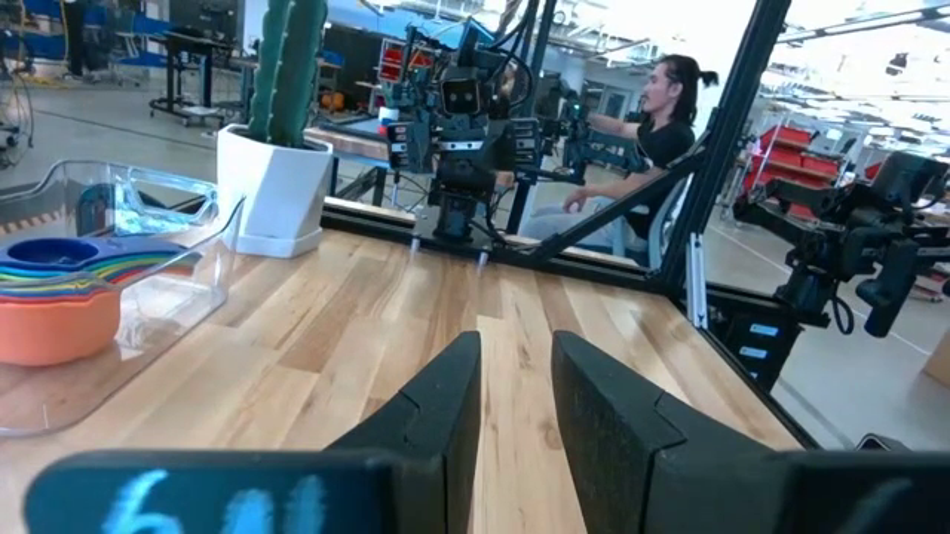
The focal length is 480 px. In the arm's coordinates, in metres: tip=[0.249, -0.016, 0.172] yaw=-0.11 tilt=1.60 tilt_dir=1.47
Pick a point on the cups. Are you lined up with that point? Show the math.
Cups: at (61, 289)
Where the gripper would land, going straight down: below the picture
Offset right in the picture ≈ -0.271 m
Offset up in the picture ≈ 0.198 m
Picture right, in the arm's axes = (cos(yaw), sin(yaw)) = (cos(-0.11), sin(-0.11)) = (0.994, -0.110)
Picture up, in the arm's axes = (-sin(yaw), cos(yaw)) = (0.110, 0.994)
Move = offset right · picture right + offset up · picture up = -0.271 · (0.994, -0.110) + 0.198 · (0.110, 0.994) = (-0.248, 0.227) m
Goal = tip + move = (0.249, -0.016) + (-0.248, 0.227) = (0.001, 0.211) m
Length of the move = √((-0.248)² + 0.227²) = 0.336 m
Lined up (within 0.02 m)? 0.336 ≥ 0.02, so no
